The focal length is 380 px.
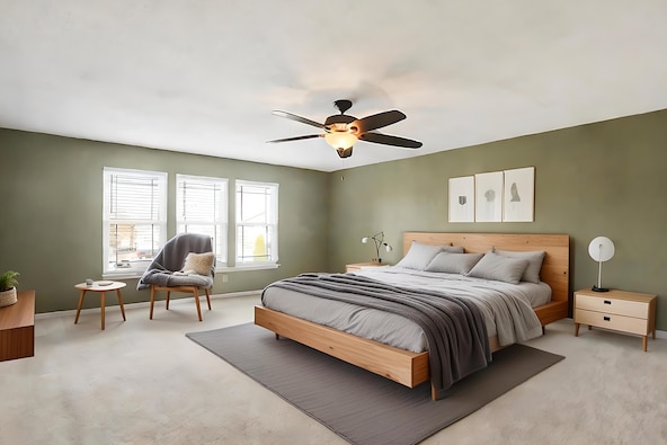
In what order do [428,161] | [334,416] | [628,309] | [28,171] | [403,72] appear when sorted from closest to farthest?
1. [334,416]
2. [403,72]
3. [628,309]
4. [28,171]
5. [428,161]

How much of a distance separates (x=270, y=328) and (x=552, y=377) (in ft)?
8.06

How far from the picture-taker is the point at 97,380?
2.85 metres

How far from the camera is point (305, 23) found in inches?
87.0

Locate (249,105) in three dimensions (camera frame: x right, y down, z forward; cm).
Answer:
(-79, -110, 362)

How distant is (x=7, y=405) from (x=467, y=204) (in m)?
5.21

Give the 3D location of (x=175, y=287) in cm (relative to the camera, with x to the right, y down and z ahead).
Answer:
(-195, 80, 468)

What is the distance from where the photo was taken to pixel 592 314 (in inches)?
154

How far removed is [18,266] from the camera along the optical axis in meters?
4.49

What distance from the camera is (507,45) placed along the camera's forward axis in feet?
8.21

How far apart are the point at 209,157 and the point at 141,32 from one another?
380 cm

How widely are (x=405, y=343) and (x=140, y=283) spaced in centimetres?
365

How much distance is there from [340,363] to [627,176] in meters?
3.57

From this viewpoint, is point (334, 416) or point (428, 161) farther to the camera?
point (428, 161)

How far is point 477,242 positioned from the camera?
5253 mm

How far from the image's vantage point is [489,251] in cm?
501

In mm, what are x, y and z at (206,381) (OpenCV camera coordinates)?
(-955, 1196, 2861)

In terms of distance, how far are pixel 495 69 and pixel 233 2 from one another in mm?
1911

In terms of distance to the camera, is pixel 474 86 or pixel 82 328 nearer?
pixel 474 86

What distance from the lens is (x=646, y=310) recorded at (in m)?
3.53

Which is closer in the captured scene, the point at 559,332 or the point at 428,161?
the point at 559,332

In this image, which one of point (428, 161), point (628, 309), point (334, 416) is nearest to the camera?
point (334, 416)

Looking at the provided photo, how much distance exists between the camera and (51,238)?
15.5ft
